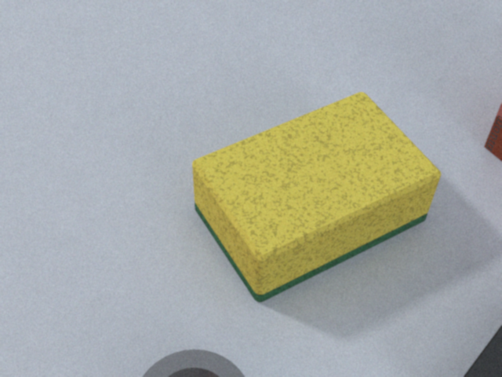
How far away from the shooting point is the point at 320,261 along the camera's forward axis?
0.347 m

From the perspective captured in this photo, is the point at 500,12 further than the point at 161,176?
Yes

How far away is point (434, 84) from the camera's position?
1.456 ft

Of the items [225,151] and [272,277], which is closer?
[272,277]

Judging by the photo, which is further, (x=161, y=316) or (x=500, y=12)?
(x=500, y=12)

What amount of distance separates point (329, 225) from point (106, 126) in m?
0.155

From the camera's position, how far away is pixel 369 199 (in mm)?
338

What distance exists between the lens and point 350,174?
347mm

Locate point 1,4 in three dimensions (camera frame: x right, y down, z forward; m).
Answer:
(-0.164, -0.121, 0.483)

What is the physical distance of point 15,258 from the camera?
14.13 inches

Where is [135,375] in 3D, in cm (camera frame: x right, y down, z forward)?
(-5.1, 8.2, 32.2)

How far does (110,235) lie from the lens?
1.210 feet

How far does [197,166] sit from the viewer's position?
349mm

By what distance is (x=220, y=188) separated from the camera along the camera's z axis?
0.340 metres

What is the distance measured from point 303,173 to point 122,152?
0.112 m

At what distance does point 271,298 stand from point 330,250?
36 millimetres

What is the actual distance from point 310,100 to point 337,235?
121 millimetres
